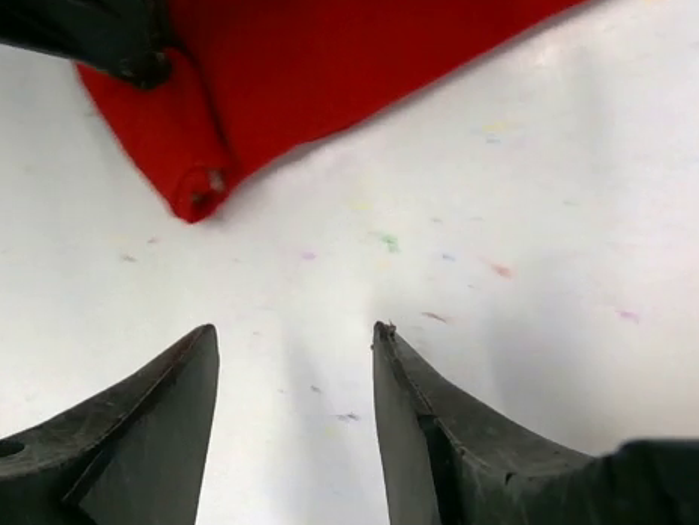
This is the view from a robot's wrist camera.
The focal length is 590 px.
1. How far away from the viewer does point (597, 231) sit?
Roughly 192mm
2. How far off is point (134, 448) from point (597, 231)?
Roughly 159mm
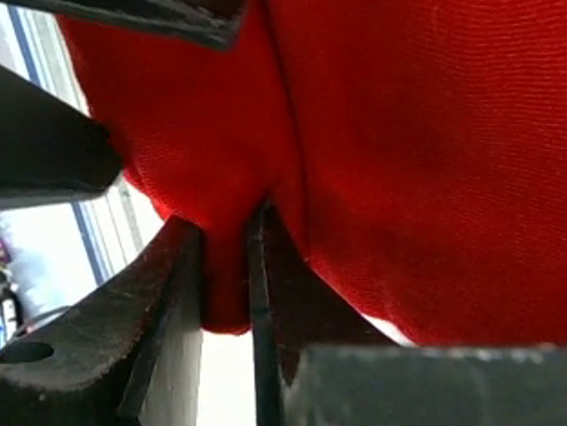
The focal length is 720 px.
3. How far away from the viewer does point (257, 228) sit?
Roughly 128mm
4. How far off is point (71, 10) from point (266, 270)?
Roughly 46mm
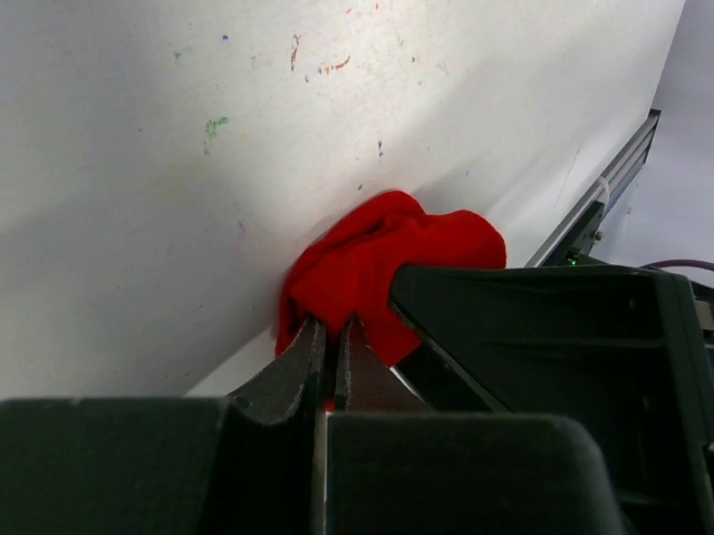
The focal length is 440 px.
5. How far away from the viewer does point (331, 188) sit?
Roughly 150mm
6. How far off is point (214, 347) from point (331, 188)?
Roughly 65mm
